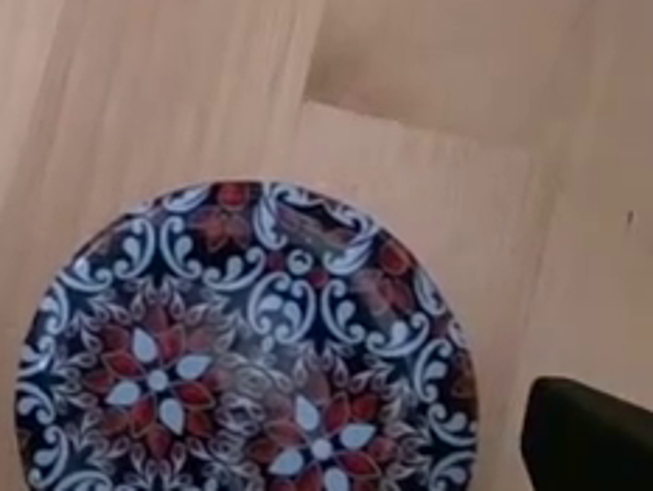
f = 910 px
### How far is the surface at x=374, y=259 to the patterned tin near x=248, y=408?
2.6 cm

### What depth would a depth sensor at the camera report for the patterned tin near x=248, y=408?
11.9 cm

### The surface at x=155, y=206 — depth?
12.2 cm

